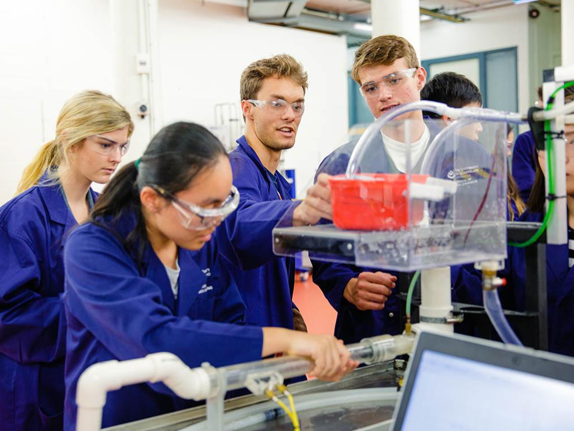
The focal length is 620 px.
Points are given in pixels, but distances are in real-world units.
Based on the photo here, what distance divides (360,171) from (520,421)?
1.93 feet

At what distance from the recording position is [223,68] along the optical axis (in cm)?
672

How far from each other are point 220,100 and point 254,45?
0.82 meters

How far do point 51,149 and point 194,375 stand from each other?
52.9 inches

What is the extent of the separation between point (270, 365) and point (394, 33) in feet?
12.3

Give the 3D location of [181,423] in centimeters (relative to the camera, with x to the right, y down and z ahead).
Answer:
(-20, 39, 118)

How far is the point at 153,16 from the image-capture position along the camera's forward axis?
4121 mm

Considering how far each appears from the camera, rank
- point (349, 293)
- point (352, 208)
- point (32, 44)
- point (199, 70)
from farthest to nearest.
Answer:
1. point (199, 70)
2. point (32, 44)
3. point (349, 293)
4. point (352, 208)

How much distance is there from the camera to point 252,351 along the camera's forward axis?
1.16 meters

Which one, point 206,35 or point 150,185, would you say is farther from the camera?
point 206,35

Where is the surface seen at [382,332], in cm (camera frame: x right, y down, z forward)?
(27, 33, 177)

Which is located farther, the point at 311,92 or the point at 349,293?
the point at 311,92

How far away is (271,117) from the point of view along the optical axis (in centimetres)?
199

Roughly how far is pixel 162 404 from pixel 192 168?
509 millimetres

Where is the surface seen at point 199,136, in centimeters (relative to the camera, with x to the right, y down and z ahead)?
(-18, -16, 128)

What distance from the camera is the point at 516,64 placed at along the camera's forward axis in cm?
837

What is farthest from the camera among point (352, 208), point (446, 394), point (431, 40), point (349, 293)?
point (431, 40)

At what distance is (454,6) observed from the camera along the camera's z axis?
323 inches

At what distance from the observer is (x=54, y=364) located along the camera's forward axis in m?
1.83

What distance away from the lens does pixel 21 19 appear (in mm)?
5222

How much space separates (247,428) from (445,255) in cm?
49

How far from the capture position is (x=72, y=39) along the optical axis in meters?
5.49

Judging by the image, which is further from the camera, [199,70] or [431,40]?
[431,40]
